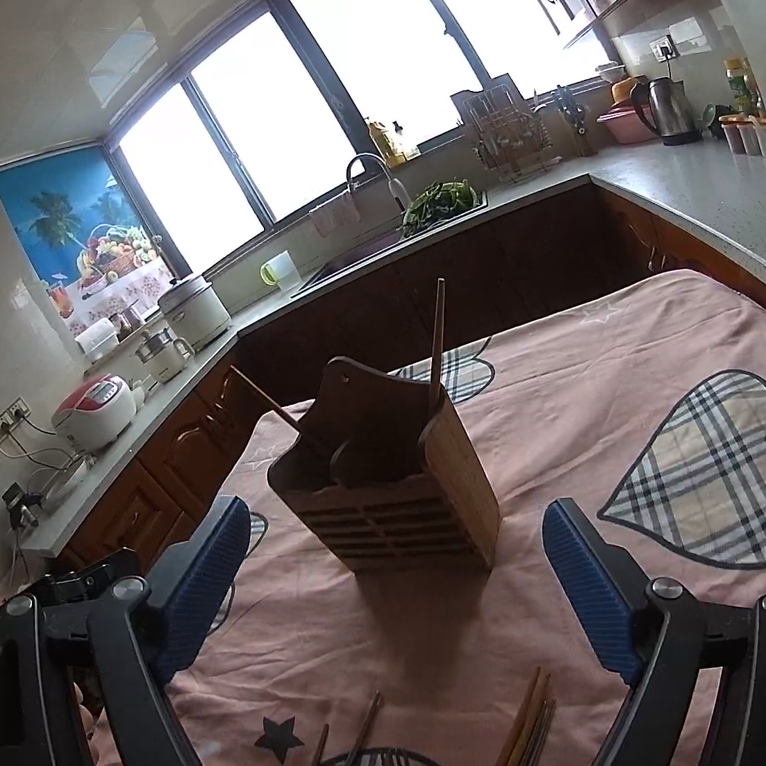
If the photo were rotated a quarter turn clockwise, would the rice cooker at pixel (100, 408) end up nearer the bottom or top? top
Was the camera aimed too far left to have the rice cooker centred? no
